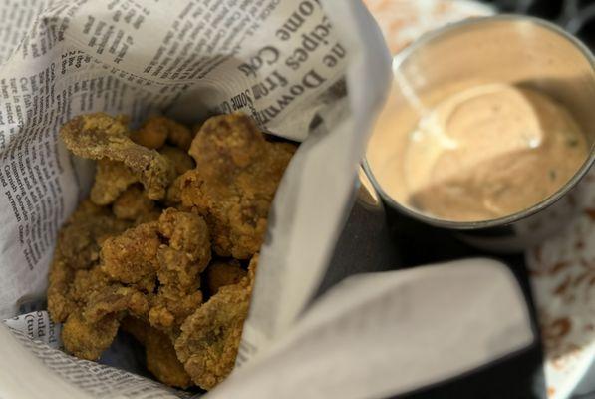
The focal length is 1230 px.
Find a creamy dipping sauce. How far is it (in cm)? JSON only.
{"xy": [486, 154], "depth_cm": 33.4}
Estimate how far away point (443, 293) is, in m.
0.256
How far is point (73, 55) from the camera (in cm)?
29.1
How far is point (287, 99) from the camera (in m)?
0.277
